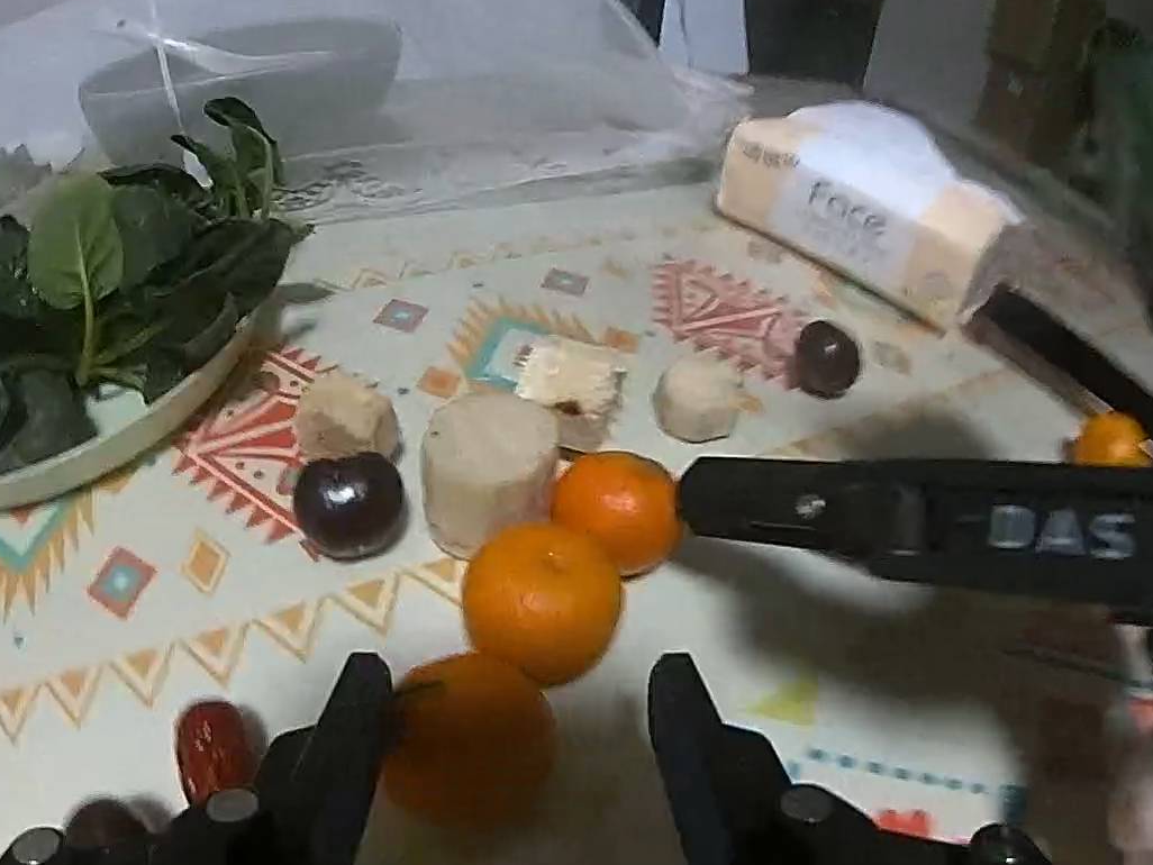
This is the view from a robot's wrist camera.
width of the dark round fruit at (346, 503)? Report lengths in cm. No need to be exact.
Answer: 3 cm
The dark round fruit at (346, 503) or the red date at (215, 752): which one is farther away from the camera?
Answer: The dark round fruit
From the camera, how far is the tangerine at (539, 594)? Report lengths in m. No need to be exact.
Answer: 0.14 m
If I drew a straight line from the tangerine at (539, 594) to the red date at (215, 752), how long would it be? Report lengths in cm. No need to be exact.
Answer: 8 cm
